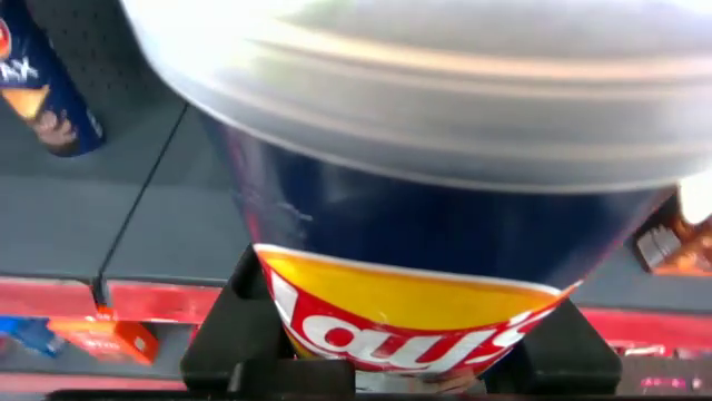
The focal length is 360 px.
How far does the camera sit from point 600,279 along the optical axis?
0.402 metres

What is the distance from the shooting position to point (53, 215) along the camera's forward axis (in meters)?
0.384

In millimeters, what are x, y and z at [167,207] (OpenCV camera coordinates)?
(-206, 9, 398)

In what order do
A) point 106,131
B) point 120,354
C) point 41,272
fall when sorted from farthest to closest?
point 120,354, point 106,131, point 41,272

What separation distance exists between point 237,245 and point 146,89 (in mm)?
256

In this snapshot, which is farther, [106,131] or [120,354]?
[120,354]

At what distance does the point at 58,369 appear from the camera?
65.5cm

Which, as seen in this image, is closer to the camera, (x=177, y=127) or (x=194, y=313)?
(x=194, y=313)

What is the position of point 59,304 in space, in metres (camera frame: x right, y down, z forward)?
(-0.280, 0.100, 0.342)

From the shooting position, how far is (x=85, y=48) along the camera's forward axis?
1.388ft

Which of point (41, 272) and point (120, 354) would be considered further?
point (120, 354)

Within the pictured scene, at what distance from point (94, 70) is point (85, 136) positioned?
0.088 metres

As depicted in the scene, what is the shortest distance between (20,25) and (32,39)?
0.51 inches

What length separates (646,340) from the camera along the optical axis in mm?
404

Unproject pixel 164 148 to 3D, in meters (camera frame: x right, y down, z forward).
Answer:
(-0.237, -0.063, 0.450)

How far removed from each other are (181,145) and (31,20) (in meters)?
0.176

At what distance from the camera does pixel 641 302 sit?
391 mm

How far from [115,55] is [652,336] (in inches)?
27.30

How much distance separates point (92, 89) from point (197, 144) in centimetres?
15.7

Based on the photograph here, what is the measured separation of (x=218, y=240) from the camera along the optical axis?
1.243 ft

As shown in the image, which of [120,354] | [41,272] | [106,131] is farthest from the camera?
[120,354]

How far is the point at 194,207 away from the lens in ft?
1.317

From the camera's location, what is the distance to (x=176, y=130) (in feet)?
1.539
